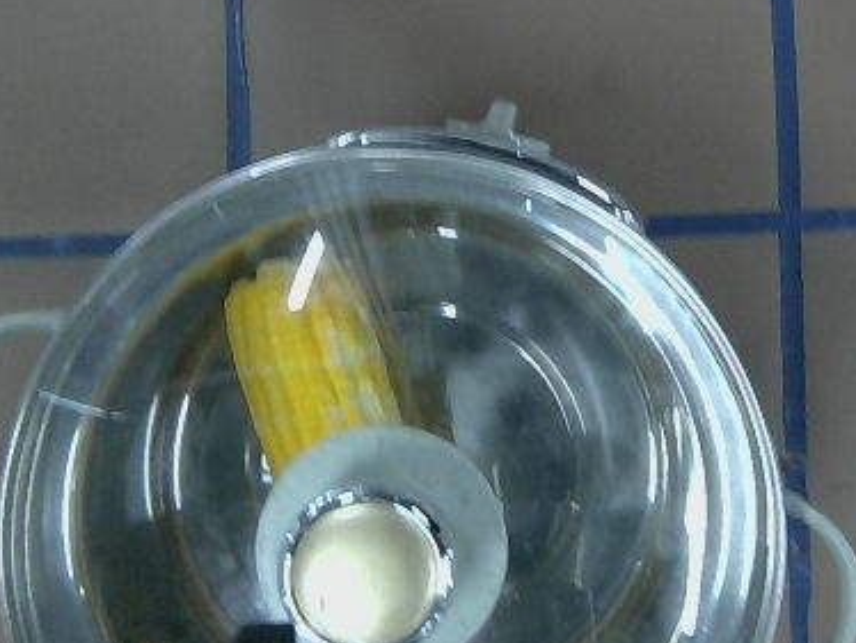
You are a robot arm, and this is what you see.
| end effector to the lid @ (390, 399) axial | 22.8 centimeters |
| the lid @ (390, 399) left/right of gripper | Left |
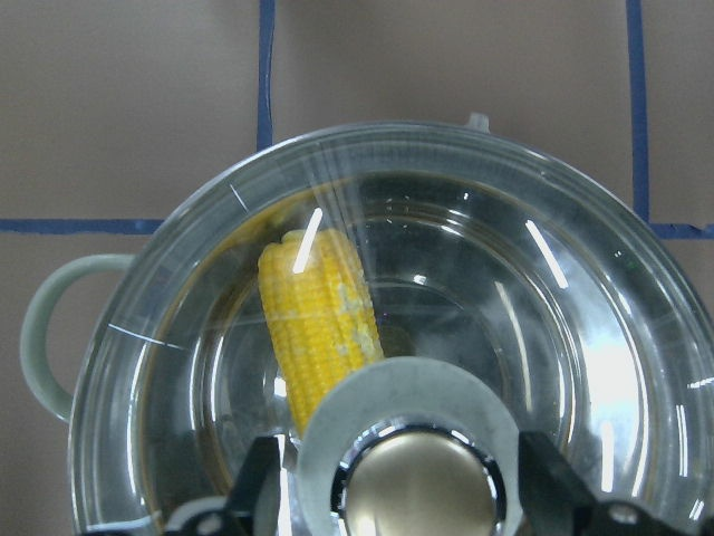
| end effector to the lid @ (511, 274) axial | 11.0 centimeters |
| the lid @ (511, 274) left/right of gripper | Right |
